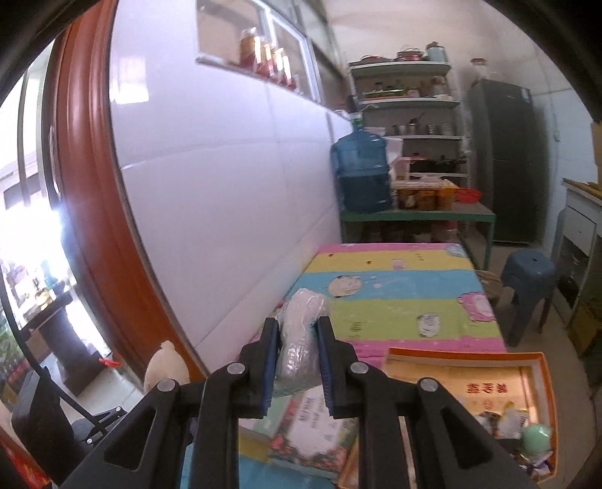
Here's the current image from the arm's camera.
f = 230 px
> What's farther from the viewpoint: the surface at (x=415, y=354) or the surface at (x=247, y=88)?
surface at (x=247, y=88)
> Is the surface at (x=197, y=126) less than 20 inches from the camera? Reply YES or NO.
YES
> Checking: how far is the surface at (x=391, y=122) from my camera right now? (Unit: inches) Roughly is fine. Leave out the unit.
73
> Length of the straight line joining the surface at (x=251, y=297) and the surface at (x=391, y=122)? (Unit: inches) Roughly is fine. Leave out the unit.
89
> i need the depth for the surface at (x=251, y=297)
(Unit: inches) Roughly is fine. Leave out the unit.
20
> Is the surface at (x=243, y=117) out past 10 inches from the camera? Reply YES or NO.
YES
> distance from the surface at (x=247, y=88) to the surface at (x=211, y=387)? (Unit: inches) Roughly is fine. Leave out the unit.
24
